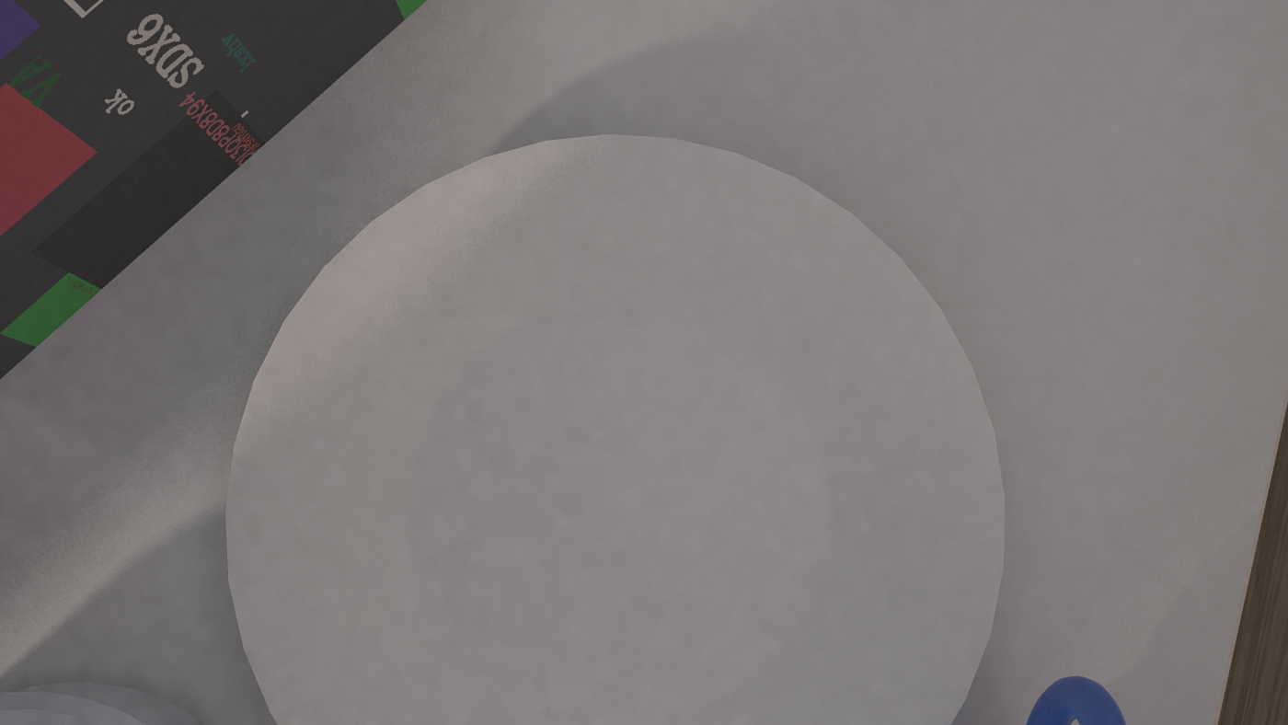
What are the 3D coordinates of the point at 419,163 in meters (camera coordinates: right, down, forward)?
(-0.069, -0.062, 0.365)

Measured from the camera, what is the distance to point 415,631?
334 millimetres

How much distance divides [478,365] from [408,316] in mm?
25

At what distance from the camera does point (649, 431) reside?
0.35 metres

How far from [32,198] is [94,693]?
13.2 centimetres

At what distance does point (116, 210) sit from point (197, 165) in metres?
0.03

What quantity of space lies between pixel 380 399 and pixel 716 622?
4.57 inches

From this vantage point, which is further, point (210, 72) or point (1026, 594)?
point (1026, 594)

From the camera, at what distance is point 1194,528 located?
0.34m

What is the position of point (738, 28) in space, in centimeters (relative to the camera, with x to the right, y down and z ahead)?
(3.0, -10.5, 37.2)

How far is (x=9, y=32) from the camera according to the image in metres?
0.25

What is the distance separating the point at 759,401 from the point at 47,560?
0.699 ft

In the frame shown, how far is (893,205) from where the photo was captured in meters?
0.36

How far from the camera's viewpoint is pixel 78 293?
349mm

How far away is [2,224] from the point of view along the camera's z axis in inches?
11.73

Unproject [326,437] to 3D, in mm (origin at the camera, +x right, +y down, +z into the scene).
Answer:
(-91, 21, 337)

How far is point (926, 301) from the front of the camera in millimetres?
335

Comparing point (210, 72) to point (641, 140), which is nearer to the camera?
point (210, 72)

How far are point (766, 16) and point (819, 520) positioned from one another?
0.520ft

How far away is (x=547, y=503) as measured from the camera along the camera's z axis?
1.123ft
